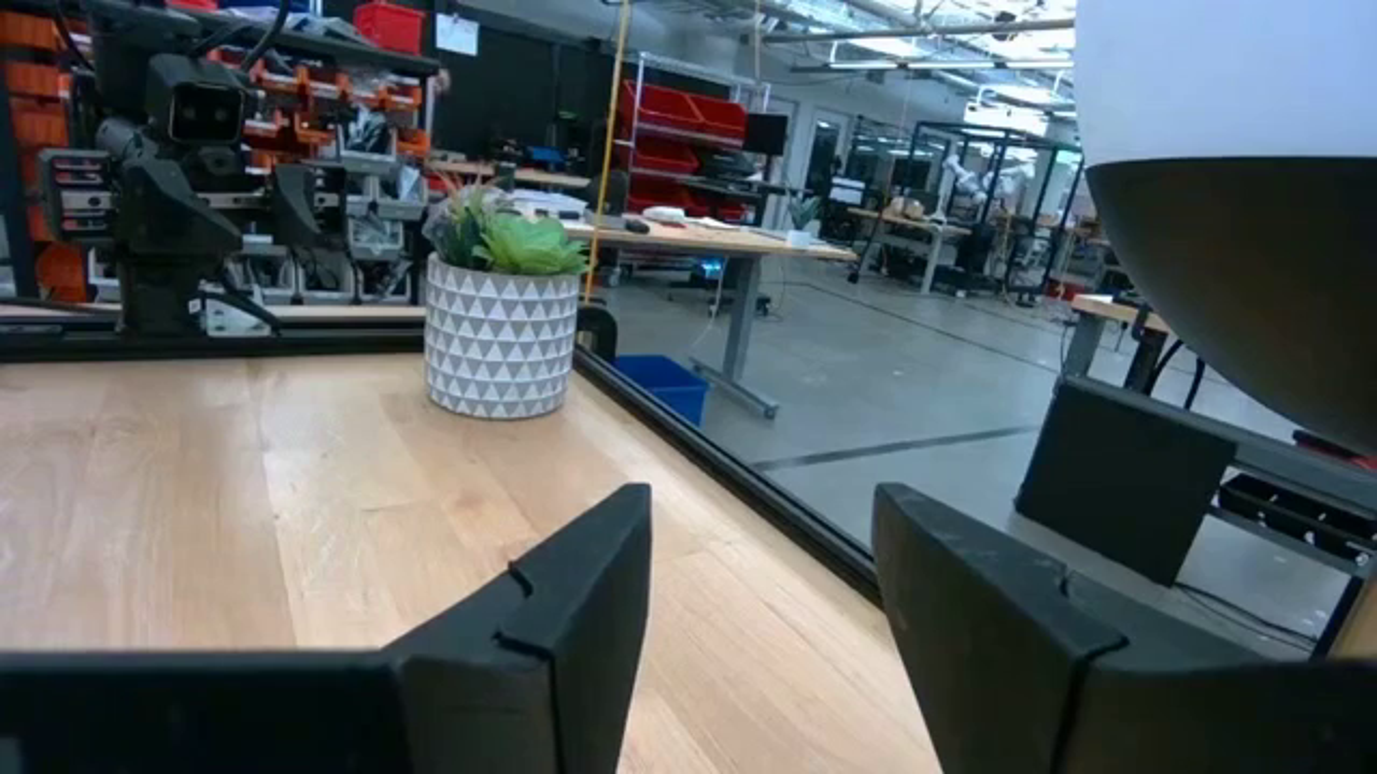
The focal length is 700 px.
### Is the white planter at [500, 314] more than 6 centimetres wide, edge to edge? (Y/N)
Y

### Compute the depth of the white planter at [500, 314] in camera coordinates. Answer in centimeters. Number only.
56.2

